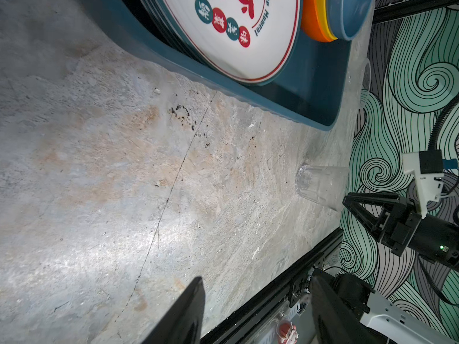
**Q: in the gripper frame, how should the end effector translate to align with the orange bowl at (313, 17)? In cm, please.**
7.9 centimeters to the right and 14.4 centimeters up, roughly.

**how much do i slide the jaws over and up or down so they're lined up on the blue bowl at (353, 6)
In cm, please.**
Move 14.9 centimeters to the right and 16.6 centimeters up.

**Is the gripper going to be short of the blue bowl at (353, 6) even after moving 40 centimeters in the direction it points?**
No

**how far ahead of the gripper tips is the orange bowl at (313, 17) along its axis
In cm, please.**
About 26.1 centimeters, forward only.

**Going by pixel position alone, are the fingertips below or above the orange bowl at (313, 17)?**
In the image, the fingertips are below the orange bowl at (313, 17).

